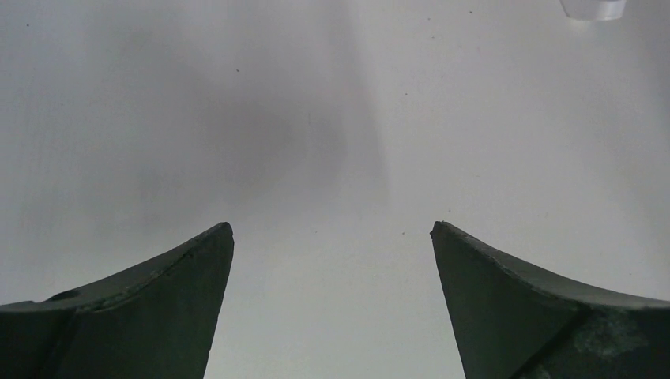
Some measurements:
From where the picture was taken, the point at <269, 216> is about 0.187 m away.
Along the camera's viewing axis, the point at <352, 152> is 0.210 m out.
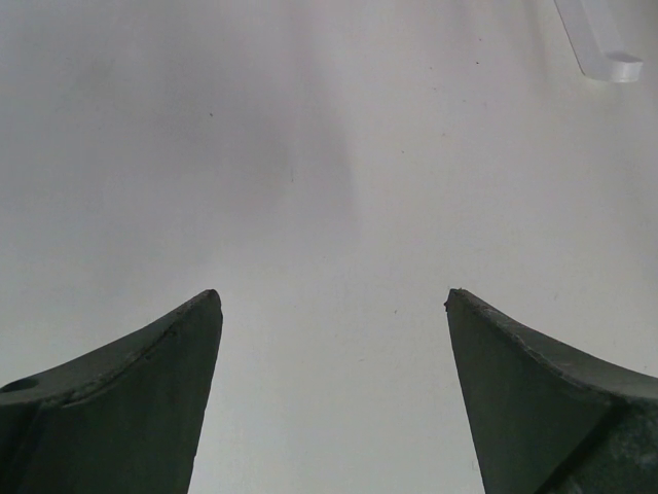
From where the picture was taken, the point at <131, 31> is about 0.216 m away.
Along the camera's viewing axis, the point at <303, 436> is 0.204 m out.
